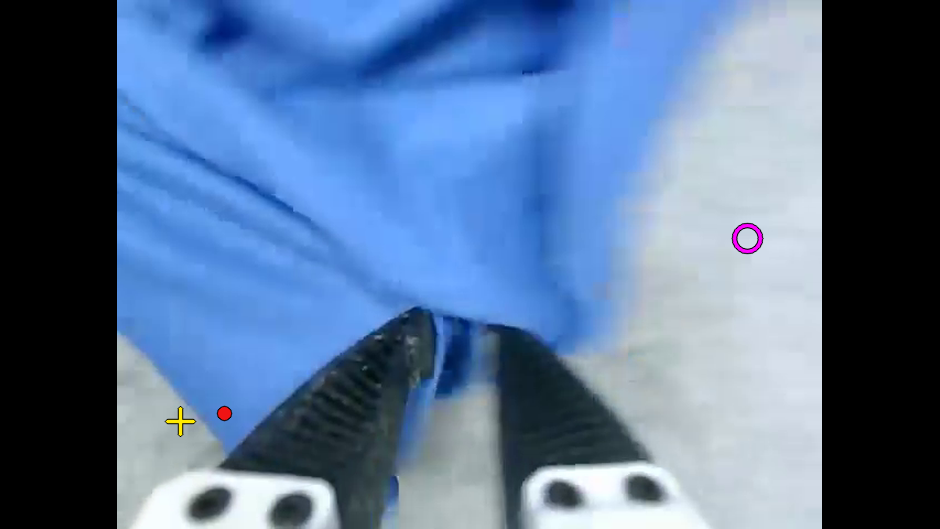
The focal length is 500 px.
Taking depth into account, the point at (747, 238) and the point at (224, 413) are 166 millimetres apart.
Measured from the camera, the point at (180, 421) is 143 millimetres away.
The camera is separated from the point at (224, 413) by 136 millimetres.
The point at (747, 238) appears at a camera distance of 163 millimetres.
